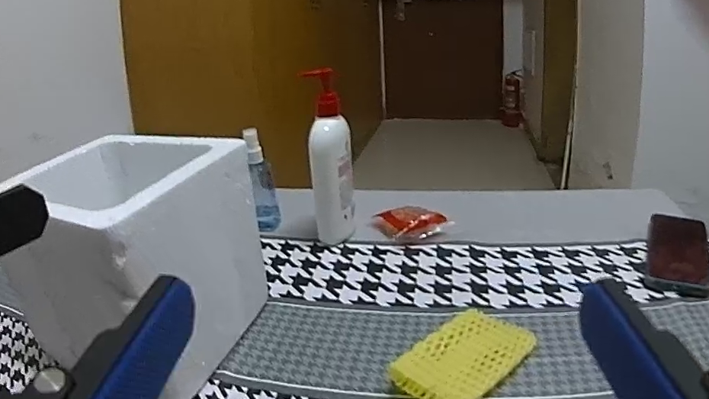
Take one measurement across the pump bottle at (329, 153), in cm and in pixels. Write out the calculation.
True span: about 20.1 cm
Edge pixels: (325, 68), (334, 244)
Apparent span = sqrt((334 - 325)^2 + (244 - 68)^2) = 176 px
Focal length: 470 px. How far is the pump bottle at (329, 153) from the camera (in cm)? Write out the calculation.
Distance from the camera = focal length * true span / apparent span = 470 * 20.1 / 176 = 53.7 cm
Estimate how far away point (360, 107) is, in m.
3.29
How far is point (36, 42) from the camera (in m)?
1.16
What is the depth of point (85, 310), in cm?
26.1
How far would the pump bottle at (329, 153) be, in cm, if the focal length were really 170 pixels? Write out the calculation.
Distance from the camera = focal length * true span / apparent span = 170 * 20.1 / 176 = 19.4 cm
